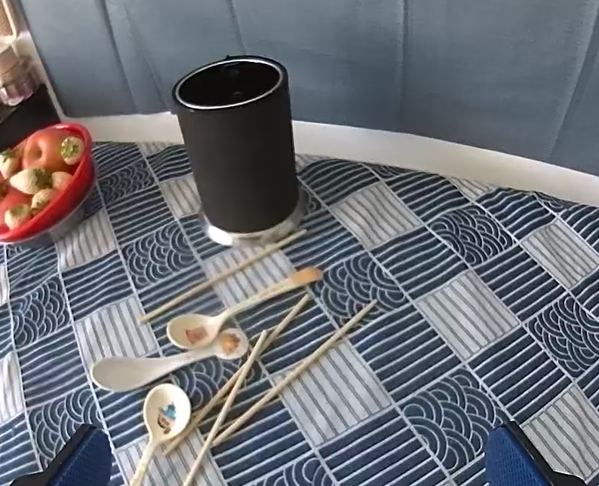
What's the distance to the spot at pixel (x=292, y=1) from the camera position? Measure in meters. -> approximately 0.484m
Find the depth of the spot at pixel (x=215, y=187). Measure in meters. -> approximately 0.444m
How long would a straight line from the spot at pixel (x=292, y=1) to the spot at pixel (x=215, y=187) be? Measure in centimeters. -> approximately 24.1cm
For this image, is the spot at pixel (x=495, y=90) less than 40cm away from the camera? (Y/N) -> N
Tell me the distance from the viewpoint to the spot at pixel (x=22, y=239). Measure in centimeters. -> approximately 45.1cm
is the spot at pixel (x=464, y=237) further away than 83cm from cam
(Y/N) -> N
